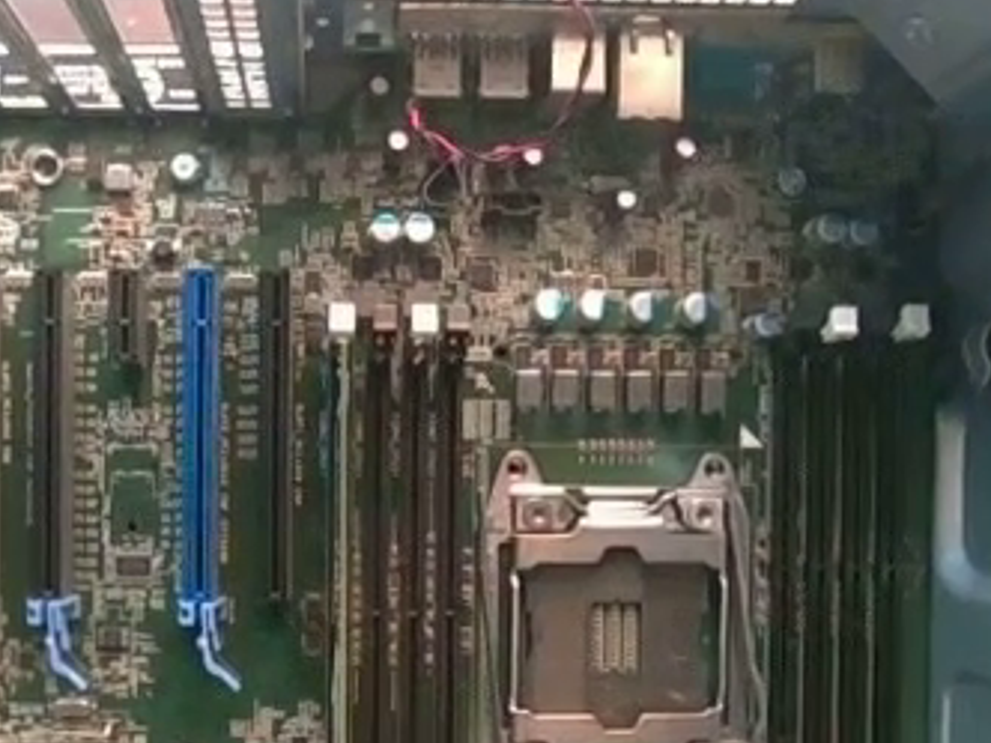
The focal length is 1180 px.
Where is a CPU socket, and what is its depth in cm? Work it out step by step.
Location: (610, 604)
Edge pixels: (494, 634), (747, 634)
Apparent span = 747 - 494 = 253 px
Real span ≈ 7.2 cm
Distance = focal length * real span / apparent span = 1180 * 7.2 / 253 = 33.6 cm
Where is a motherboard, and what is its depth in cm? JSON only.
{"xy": [350, 520], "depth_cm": 32.8}
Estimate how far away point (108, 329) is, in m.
0.320
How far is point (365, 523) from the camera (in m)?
0.328
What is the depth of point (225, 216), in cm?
32.8
